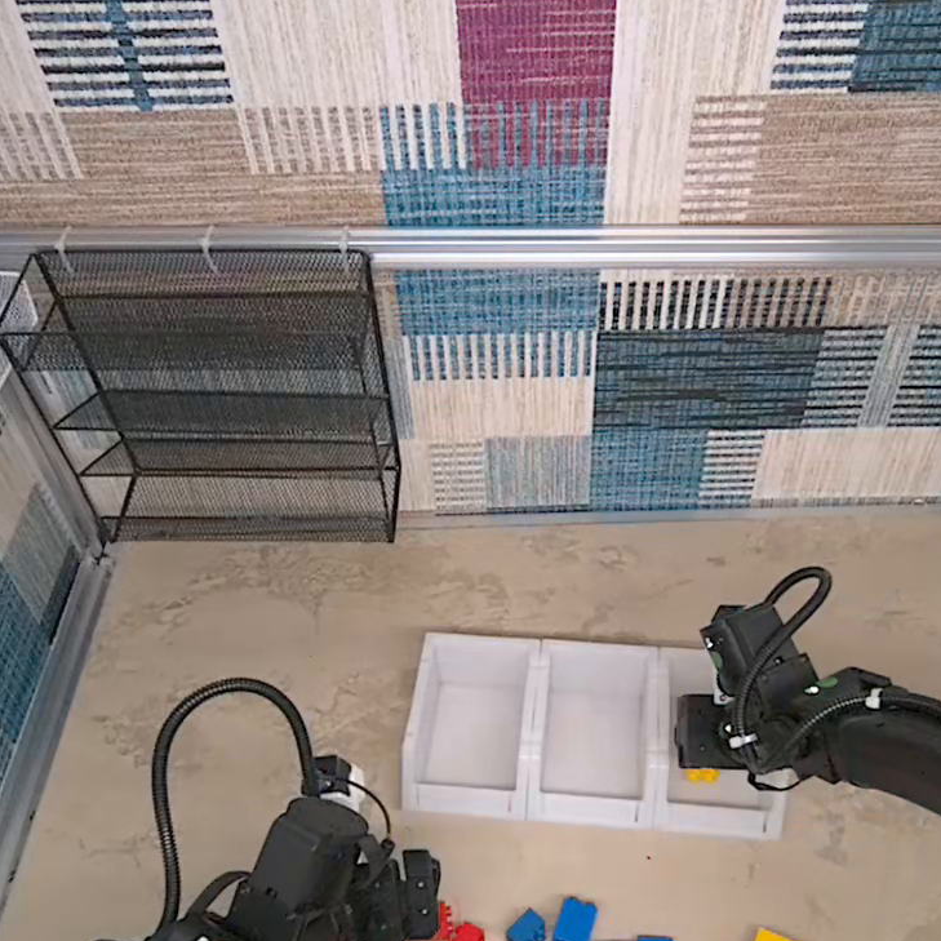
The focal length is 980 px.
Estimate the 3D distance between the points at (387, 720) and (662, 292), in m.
0.540
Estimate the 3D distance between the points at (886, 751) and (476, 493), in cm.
71.5
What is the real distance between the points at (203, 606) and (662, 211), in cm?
67.3
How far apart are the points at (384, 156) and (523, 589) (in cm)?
48.4
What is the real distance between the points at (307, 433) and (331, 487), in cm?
8.5
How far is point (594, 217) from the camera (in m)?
0.964
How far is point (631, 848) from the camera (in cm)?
94.0
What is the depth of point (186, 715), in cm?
66.1
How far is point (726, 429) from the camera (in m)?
1.175
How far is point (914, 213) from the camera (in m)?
0.966
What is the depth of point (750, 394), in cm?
113.3
